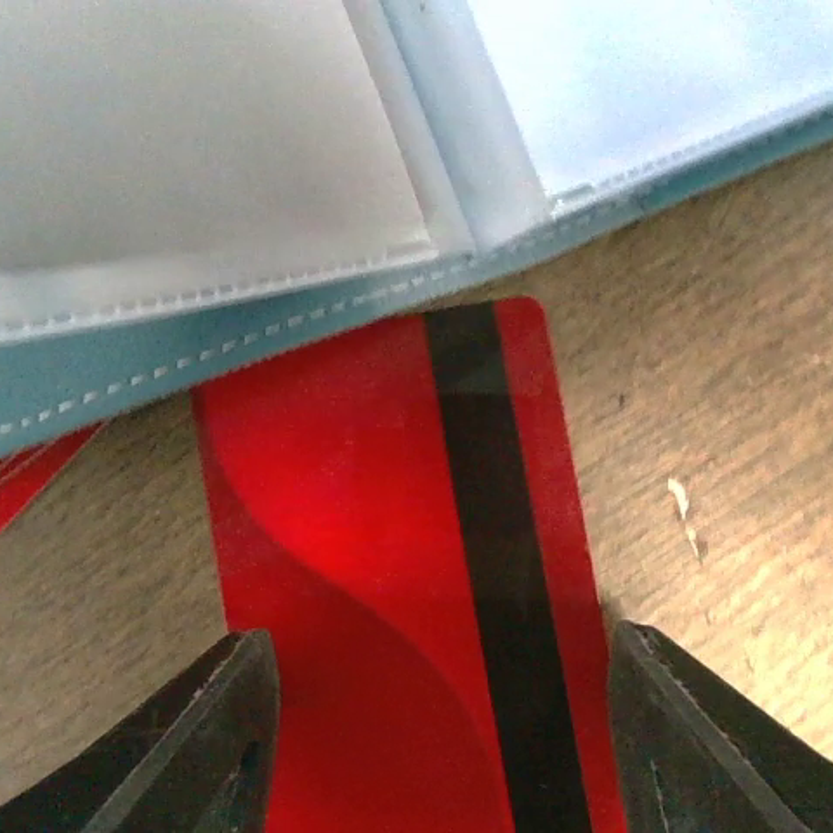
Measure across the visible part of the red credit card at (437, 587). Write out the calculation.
Actual size ≈ 5.3 cm
Endpoints: (230, 626), (588, 560)
Size in the image = √((588 − 230)² + (626 − 560)²) = 364 px
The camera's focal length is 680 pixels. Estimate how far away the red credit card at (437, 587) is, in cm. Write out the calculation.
Depth = focal length × actual size / size in the image = 680 × 5.3 / 364 = 9.9 cm
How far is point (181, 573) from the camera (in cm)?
10.0
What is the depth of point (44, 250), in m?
0.067
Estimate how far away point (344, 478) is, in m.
0.100
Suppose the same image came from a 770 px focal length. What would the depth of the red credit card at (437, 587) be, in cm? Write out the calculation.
Depth = focal length × actual size / size in the image = 770 × 5.3 / 364 = 11.2 cm
